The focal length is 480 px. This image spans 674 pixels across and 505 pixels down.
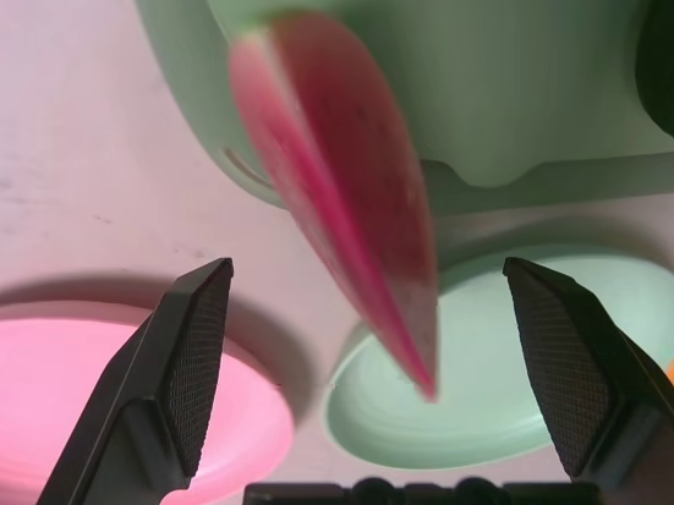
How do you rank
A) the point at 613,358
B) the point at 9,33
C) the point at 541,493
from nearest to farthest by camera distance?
the point at 541,493, the point at 613,358, the point at 9,33

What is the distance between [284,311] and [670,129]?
0.519ft

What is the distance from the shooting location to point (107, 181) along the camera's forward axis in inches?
6.55

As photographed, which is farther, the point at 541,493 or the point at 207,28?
the point at 207,28

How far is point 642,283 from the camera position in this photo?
0.719 feet

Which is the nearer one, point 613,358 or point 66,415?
point 613,358

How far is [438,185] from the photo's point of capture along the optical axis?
188mm

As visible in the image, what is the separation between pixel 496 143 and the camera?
0.18 m

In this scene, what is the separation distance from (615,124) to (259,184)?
0.14 m

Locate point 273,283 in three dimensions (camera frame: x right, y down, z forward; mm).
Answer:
(-28, 13, 209)

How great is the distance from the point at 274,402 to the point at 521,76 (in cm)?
17.8

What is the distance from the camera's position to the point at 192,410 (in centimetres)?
9.5

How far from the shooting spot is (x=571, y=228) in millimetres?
209

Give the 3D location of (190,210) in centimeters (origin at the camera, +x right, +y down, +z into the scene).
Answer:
(-5.5, -1.6, 18.1)

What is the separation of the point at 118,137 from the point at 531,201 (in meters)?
0.16

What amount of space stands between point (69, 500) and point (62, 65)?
0.13 meters

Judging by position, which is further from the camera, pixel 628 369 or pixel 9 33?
pixel 9 33

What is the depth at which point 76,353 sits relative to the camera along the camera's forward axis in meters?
0.21

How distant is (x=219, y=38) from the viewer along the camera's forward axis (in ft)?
0.48

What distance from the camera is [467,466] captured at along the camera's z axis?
0.32 metres

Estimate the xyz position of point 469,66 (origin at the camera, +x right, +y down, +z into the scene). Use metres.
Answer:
(0.044, -0.062, 0.160)

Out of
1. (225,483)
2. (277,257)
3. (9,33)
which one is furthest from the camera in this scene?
(225,483)

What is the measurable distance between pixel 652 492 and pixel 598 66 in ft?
0.46
